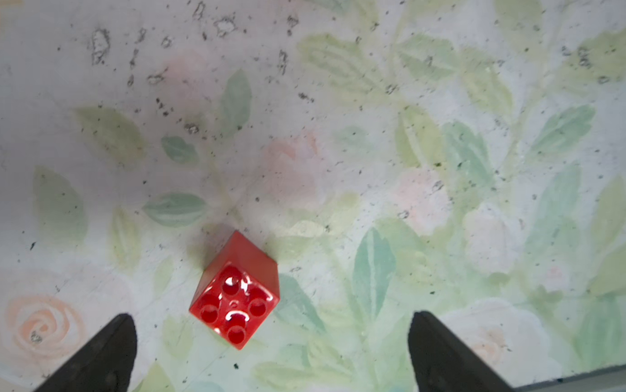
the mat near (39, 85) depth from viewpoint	146 mm
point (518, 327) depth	220 mm
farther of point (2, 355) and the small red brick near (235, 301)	point (2, 355)
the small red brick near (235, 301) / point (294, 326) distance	61 mm
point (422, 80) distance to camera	178 mm
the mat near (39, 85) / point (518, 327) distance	317 mm
